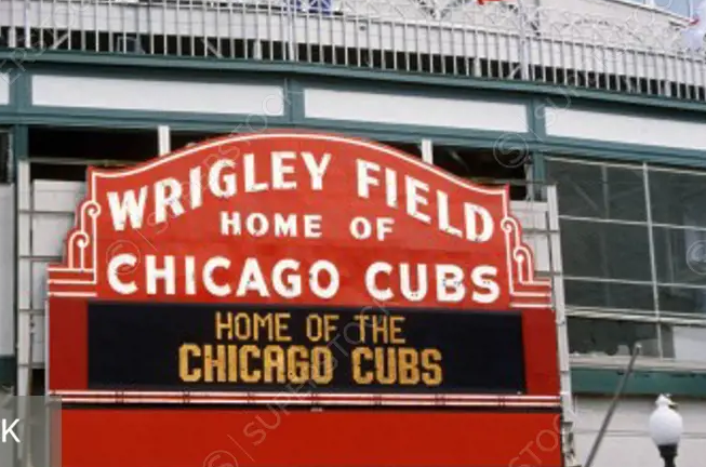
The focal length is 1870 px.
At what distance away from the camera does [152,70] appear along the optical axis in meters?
28.0

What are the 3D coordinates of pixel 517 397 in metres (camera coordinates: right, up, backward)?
(2.46, -2.45, -28.02)

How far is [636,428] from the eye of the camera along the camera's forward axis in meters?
29.8

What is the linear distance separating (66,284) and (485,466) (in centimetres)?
675

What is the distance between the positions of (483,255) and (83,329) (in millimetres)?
6417

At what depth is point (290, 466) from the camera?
26532 millimetres

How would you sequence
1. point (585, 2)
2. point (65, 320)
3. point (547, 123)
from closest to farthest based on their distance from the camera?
point (65, 320), point (547, 123), point (585, 2)

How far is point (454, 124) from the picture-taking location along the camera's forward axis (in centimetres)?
2983

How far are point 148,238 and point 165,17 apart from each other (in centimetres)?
437

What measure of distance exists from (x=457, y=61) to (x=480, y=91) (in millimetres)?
1838

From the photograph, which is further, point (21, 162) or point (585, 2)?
point (585, 2)

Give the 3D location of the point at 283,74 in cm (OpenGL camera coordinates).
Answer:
(-106, 245, -2866)

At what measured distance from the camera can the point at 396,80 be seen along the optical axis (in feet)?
96.3

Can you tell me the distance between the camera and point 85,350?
2583 centimetres

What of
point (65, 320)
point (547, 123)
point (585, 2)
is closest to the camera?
point (65, 320)

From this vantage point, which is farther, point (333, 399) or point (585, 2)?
point (585, 2)

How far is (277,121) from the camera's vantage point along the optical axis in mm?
28625

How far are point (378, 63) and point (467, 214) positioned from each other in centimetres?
390

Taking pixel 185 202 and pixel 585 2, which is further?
pixel 585 2

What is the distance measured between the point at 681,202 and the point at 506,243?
14.4 ft

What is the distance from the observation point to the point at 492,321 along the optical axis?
92.7ft

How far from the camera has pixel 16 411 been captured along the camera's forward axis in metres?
25.9

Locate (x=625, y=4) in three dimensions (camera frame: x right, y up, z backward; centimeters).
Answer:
(604, 507, -4148)
